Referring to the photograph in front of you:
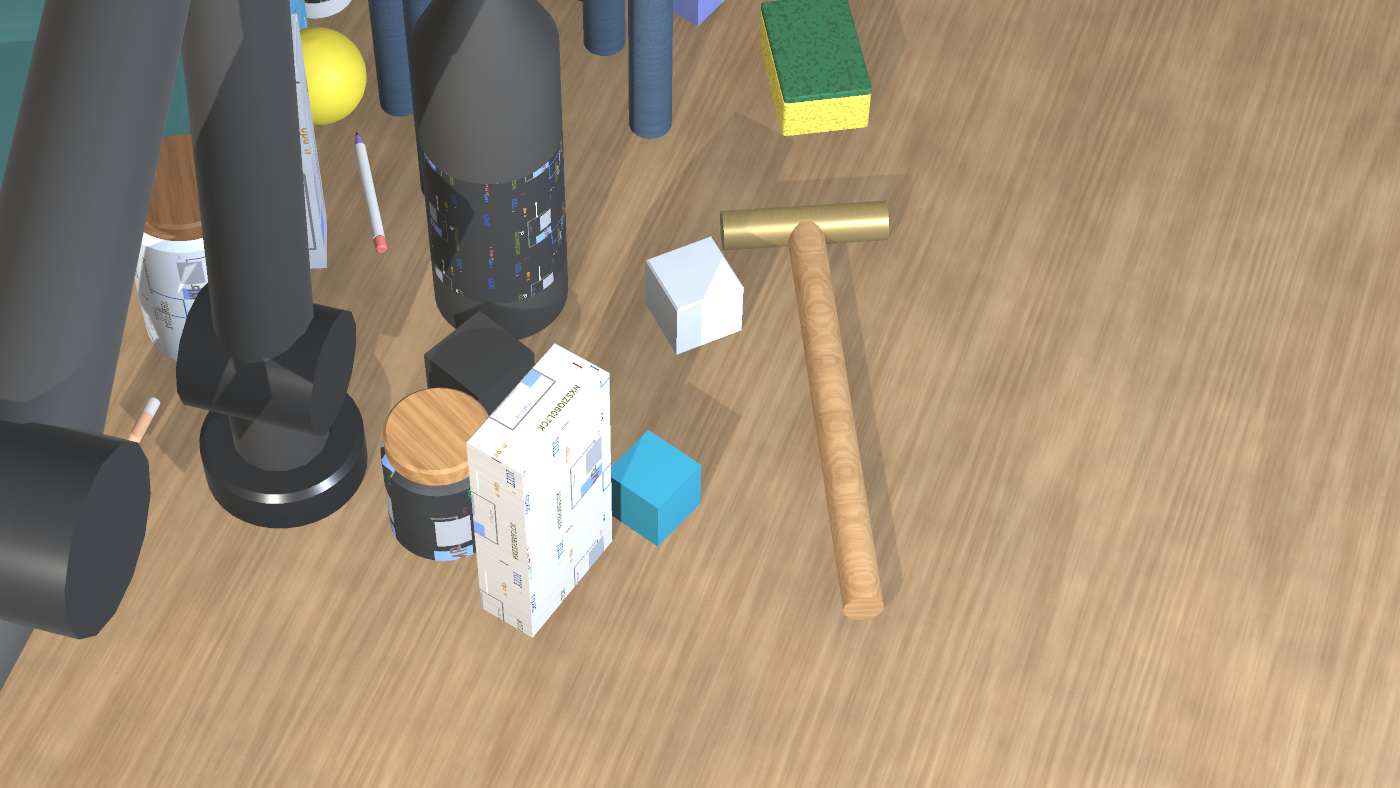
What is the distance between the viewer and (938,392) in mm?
1732

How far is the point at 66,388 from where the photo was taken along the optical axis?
1.026 metres

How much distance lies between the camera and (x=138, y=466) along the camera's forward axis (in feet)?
3.382

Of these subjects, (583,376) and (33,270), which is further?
(583,376)

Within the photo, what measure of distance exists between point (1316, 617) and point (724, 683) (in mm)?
362

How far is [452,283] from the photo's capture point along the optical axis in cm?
171.8

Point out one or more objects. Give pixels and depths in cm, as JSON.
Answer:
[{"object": "block", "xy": [654, 488], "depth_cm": 163.3}, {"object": "box", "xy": [542, 488], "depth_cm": 151.6}]

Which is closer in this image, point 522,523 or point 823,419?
point 522,523

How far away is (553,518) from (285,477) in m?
0.191

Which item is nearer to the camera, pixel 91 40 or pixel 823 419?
pixel 91 40

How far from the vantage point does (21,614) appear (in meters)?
1.000

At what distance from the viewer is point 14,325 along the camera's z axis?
1.032 metres

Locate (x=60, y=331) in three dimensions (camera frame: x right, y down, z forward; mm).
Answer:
(-245, -24, 1034)

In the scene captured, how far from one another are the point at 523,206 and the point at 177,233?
0.209 metres

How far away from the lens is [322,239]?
1.761 metres

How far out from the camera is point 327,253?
179.3cm

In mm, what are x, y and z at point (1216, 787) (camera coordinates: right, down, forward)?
(299, 228, 1564)

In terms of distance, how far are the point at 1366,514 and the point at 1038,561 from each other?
0.691 ft
